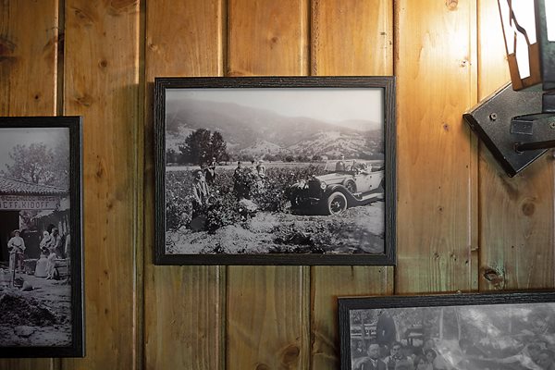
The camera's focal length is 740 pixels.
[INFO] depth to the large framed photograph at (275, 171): 1.28 meters
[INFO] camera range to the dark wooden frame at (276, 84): 1.28 meters
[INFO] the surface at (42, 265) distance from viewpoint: 1.29 meters
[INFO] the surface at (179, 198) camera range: 1.28 meters
